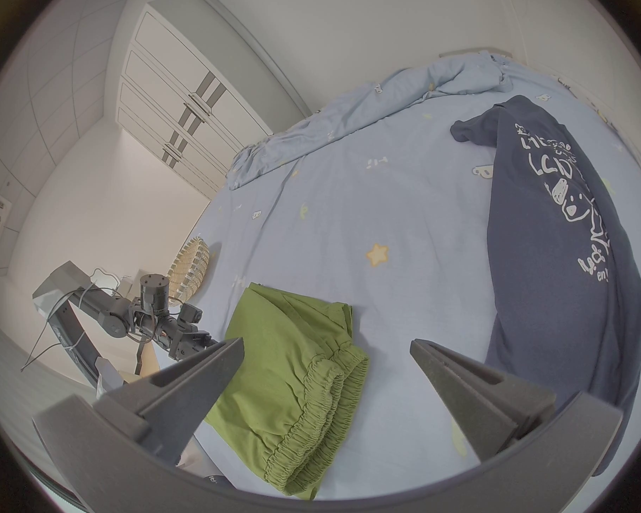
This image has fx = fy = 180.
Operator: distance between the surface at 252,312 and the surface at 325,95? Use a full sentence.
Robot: The distance from the surface at 252,312 to the surface at 325,95 is 1727 millimeters.
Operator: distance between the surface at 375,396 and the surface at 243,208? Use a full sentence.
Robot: The distance from the surface at 375,396 to the surface at 243,208 is 724 millimeters.
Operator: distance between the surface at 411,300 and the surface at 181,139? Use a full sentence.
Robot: The distance from the surface at 411,300 to the surface at 181,139 is 2177 millimeters.
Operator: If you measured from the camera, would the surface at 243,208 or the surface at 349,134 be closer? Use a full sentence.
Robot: The nearer to the camera, of the surface at 243,208 and the surface at 349,134, is the surface at 349,134.
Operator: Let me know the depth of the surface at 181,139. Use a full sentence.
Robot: In this image, the depth of the surface at 181,139 is roughly 1307 millimeters.
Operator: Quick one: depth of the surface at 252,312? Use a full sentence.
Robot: Seen from the camera, the surface at 252,312 lies at a depth of 263 millimeters.
